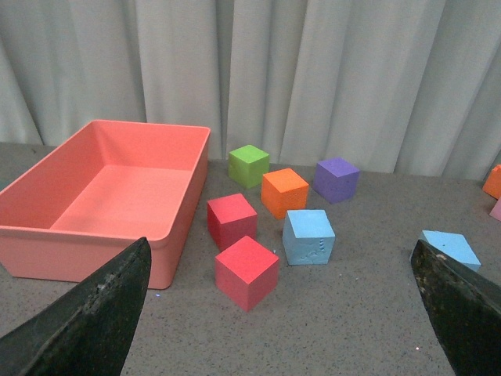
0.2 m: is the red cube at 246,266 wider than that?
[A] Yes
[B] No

[B]

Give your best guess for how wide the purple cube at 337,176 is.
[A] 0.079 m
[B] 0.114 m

[A]

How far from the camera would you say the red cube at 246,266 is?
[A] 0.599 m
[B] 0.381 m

[B]

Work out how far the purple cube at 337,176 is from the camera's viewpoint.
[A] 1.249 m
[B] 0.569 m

[B]

